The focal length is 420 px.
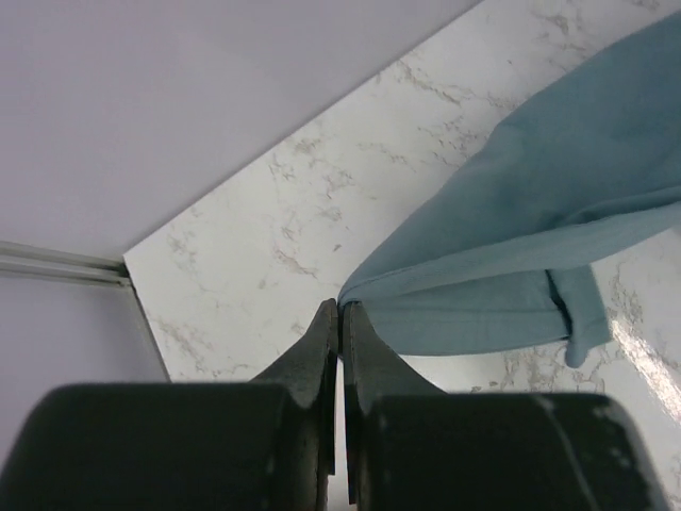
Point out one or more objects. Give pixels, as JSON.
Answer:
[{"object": "shirt", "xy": [532, 245]}]

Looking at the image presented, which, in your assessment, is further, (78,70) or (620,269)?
(620,269)

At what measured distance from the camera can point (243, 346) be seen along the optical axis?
1.765ft

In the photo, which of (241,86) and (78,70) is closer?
(78,70)

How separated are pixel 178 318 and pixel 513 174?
1.565 feet

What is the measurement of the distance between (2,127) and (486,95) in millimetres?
494

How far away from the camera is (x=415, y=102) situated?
52.1 cm

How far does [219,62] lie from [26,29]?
0.510 feet

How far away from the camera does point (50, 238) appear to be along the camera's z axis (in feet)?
1.687

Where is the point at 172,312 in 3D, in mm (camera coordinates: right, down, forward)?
(-241, 77, 576)

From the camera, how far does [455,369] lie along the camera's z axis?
460 mm

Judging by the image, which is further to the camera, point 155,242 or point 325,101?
point 155,242

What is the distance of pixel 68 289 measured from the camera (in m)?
0.556

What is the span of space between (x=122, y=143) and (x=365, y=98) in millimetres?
294

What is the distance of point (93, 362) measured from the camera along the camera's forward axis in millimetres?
529

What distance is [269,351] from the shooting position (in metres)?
0.527

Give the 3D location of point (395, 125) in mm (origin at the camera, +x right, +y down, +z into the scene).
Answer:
(61, -166, 525)

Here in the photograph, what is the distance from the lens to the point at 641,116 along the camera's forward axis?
10.28 inches
